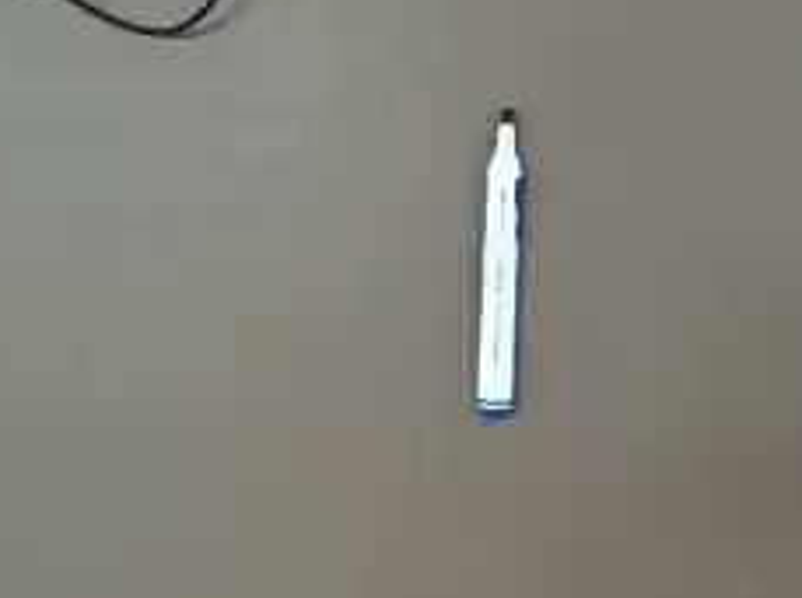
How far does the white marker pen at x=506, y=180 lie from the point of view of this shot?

60.1 cm

